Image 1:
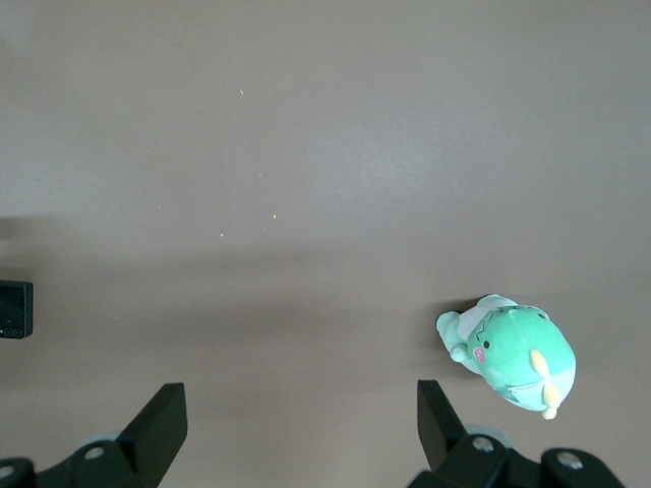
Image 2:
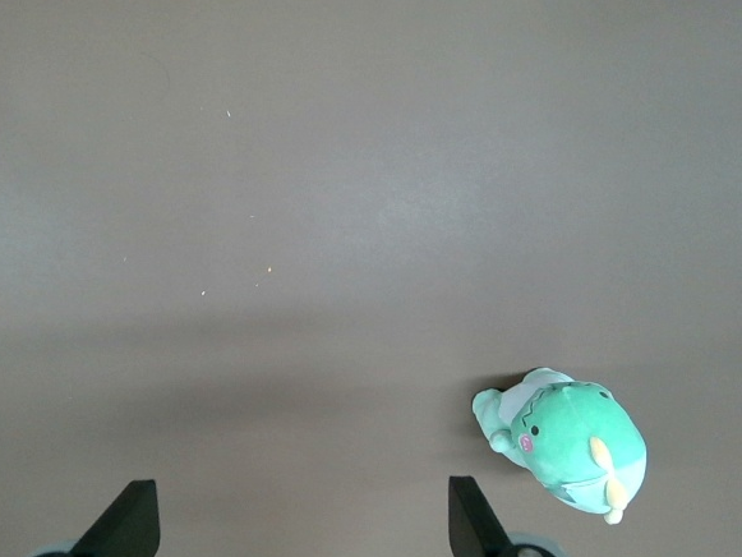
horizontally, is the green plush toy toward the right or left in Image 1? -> right
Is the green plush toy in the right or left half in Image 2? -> right
